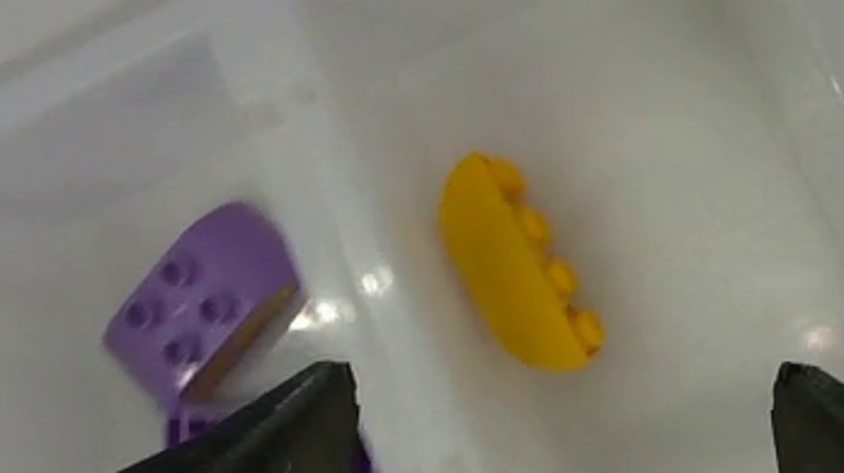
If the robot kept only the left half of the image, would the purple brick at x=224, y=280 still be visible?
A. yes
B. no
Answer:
A
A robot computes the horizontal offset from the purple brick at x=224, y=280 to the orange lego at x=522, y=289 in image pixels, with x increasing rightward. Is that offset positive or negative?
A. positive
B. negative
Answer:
A
